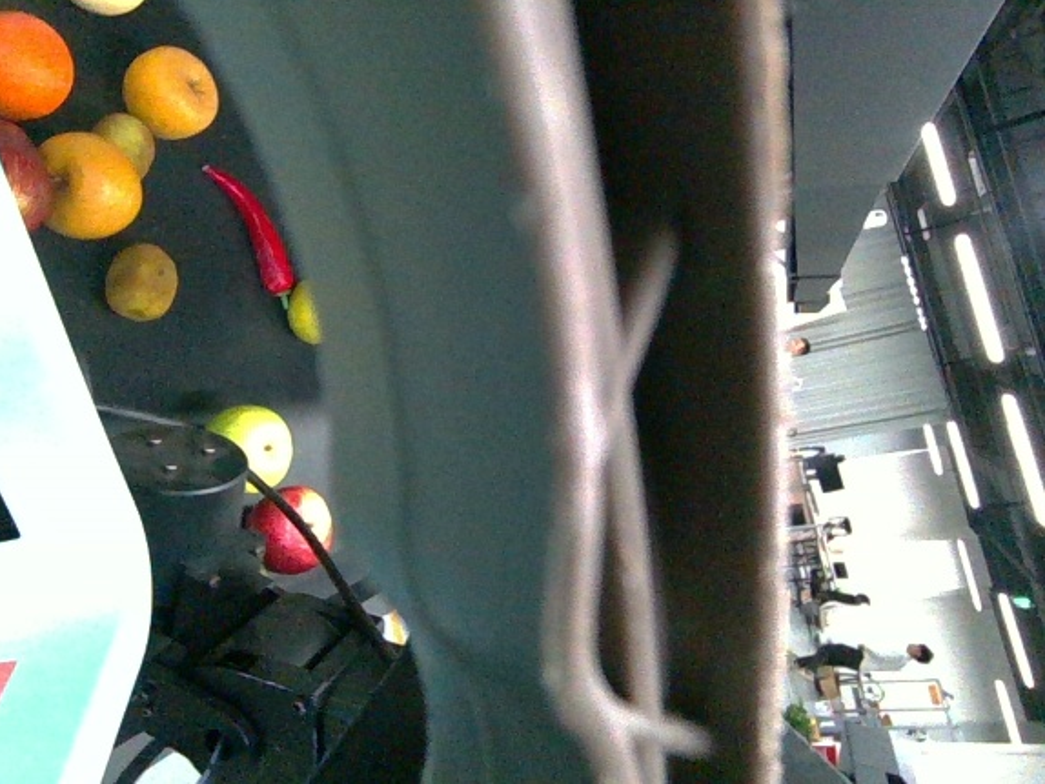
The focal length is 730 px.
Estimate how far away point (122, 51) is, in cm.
52.8
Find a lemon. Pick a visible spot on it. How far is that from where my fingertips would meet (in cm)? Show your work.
Where the fingertips would meet: at (525, 507), depth ≈ 10.2 cm
Lemon: at (141, 275), depth ≈ 50.9 cm
Forward = object depth - fingertip depth = 50.9 - 10.2 = 40.7 cm
Right of the fingertips ≈ -23.4 cm
Down from the fingertips ≈ -7.7 cm
Distance = √(forward² + right² + down²) = √(40.7² + (-23.4)² + (-7.7)²) = 47.6 cm
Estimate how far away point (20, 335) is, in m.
0.182
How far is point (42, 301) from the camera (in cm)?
18.3
